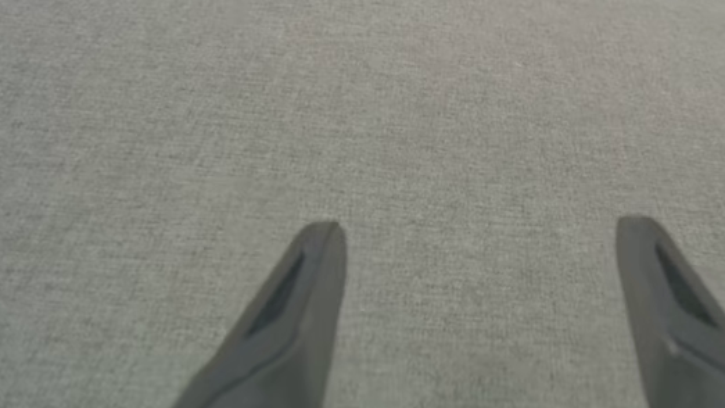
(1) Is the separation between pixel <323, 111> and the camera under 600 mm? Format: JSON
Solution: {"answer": true}
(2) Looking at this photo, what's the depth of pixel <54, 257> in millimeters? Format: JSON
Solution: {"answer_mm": 201}
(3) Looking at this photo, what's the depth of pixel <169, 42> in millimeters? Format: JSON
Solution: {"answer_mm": 271}
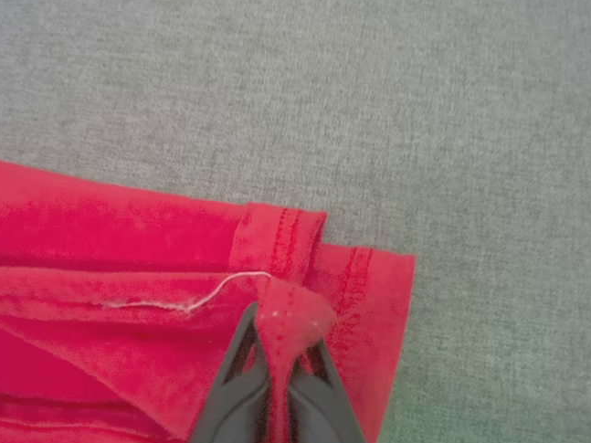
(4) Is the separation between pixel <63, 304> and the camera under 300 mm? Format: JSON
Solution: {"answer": true}
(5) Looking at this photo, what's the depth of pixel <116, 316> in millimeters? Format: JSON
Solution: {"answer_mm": 130}
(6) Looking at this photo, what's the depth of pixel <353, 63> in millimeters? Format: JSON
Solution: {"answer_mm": 188}
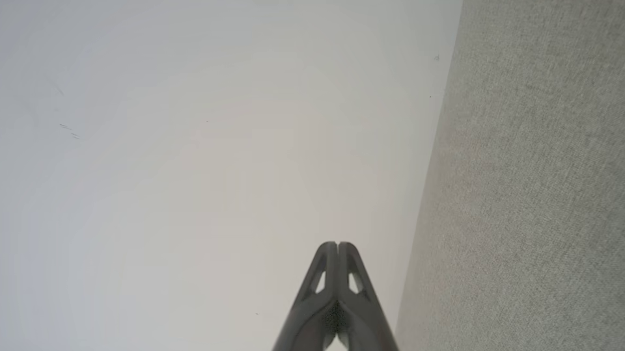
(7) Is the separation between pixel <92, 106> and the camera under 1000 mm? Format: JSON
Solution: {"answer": true}
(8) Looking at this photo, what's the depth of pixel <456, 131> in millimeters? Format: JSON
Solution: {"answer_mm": 311}
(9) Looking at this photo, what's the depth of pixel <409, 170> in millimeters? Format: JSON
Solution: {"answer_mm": 577}
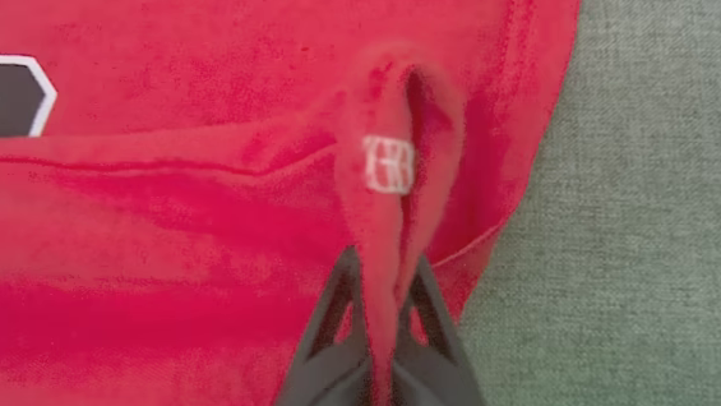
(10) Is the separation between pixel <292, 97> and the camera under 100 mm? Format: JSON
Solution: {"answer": false}
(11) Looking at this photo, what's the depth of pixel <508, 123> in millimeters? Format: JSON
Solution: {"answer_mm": 160}
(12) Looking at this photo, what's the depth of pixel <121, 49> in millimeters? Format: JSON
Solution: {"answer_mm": 189}
